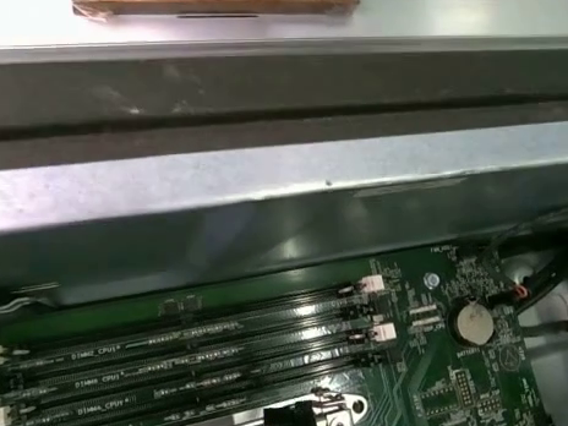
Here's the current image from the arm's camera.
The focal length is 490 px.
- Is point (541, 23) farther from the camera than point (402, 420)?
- Yes
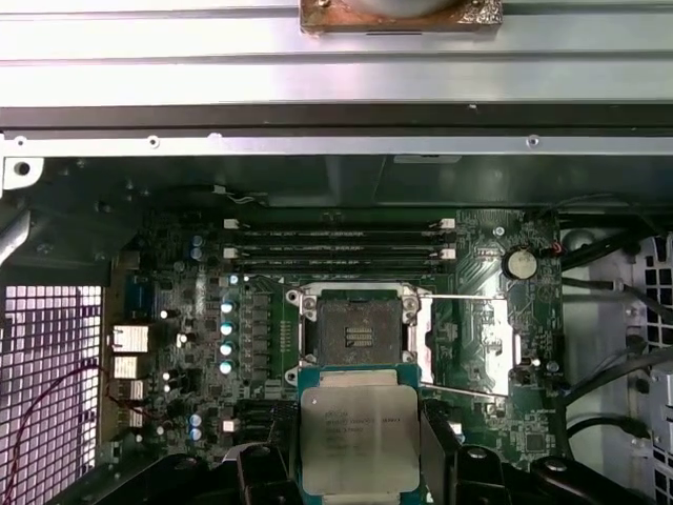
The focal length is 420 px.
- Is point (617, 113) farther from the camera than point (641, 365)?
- No
